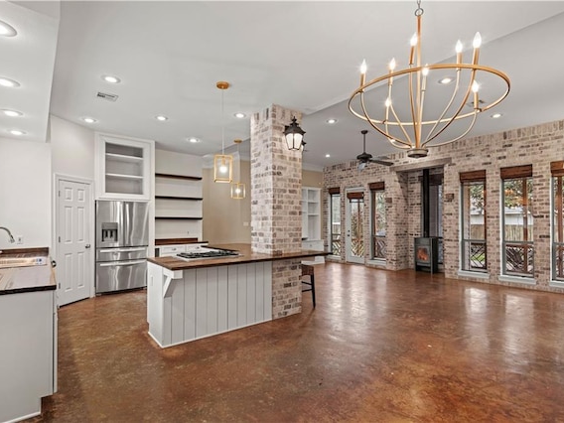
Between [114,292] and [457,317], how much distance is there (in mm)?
5531

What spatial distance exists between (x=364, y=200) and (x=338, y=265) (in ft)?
6.71

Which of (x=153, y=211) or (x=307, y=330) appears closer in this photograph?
(x=307, y=330)

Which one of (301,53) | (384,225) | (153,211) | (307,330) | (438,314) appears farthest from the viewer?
(384,225)

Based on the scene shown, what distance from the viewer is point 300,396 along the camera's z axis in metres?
2.35

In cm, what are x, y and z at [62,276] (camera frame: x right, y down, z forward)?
(-338, 100, 472)

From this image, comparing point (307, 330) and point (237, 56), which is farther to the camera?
point (307, 330)

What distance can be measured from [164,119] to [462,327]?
5057mm

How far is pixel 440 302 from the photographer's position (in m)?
5.08

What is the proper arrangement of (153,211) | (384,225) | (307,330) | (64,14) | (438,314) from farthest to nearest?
(384,225) → (153,211) → (438,314) → (307,330) → (64,14)

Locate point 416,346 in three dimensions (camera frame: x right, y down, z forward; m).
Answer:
(1.40, 1.40, 3.30)

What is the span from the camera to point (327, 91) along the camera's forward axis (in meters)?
3.82

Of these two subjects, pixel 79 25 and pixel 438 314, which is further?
pixel 438 314

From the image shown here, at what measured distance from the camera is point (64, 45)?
2.73 m

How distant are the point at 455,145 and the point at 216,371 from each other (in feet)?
22.2

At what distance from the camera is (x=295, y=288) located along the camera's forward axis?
4361mm

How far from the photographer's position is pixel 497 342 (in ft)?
11.3

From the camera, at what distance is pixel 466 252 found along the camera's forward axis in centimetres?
709

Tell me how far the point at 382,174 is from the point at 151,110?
20.3ft

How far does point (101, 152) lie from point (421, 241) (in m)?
7.39

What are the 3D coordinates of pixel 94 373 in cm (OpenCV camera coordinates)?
(-163, 141, 268)

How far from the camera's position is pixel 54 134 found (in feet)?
15.2

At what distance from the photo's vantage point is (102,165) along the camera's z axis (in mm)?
5471
